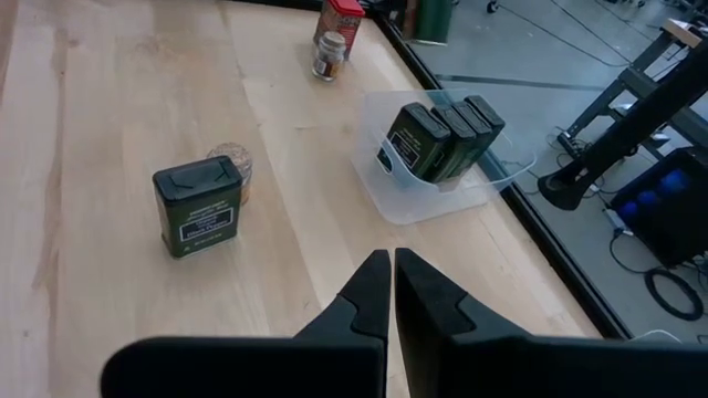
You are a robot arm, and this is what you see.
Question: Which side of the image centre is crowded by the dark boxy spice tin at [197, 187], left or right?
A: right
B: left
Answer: B

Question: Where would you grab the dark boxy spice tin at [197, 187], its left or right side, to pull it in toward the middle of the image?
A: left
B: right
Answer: B

